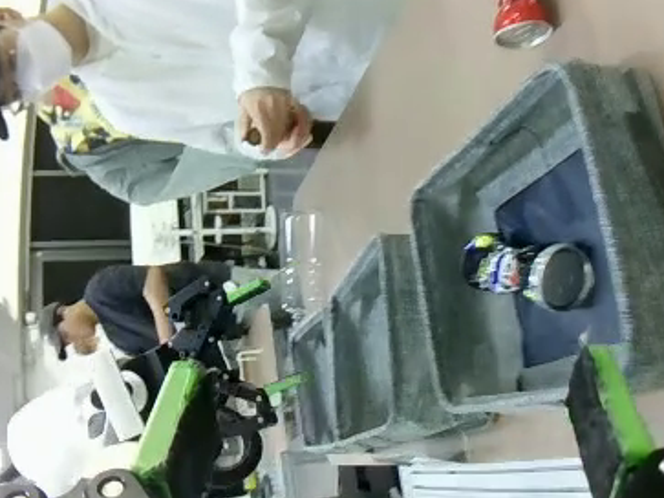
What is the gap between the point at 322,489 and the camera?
8.383 feet

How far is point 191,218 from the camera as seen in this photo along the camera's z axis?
5138 millimetres

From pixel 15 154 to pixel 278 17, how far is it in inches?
218.31

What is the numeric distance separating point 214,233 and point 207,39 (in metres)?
4.130

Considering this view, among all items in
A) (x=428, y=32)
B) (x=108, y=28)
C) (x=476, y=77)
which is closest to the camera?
(x=476, y=77)

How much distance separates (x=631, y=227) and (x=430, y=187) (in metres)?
0.276

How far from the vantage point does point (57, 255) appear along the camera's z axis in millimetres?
5739

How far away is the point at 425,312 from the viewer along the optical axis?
632mm

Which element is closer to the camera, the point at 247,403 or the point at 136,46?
the point at 247,403

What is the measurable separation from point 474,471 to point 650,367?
0.713 m

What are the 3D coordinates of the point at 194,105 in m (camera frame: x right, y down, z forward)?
(-0.252, -0.258, 1.174)

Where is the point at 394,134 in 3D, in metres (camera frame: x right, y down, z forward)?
(0.086, -0.158, 0.907)

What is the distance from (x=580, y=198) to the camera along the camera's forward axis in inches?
20.15

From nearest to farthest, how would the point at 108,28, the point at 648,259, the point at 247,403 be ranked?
the point at 648,259, the point at 247,403, the point at 108,28

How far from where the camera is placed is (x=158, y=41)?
1.081 meters

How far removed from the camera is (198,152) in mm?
1712

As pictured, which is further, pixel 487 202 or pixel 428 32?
pixel 428 32

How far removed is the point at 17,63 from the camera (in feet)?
3.331

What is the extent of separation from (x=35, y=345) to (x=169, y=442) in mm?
5993

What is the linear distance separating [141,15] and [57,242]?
5218 mm

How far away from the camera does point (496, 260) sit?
57.1cm

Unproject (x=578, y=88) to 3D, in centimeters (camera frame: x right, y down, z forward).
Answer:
(15.9, -10.2, 39.9)
